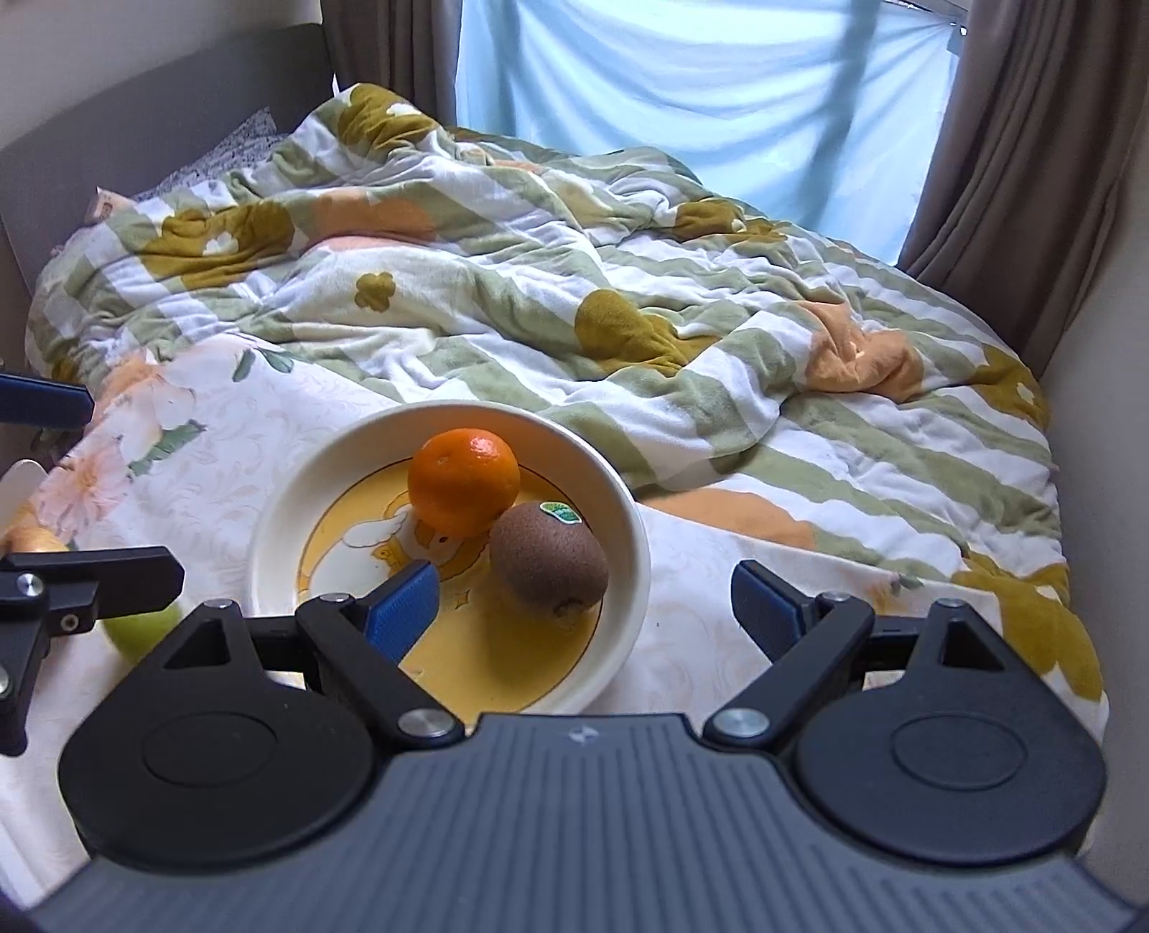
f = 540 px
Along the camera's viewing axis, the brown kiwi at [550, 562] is 227 millimeters out.
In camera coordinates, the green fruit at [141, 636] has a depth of 177 millimeters.
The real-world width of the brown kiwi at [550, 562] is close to 45 millimeters.
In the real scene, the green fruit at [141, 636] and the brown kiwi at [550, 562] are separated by 206 millimeters, point to point.
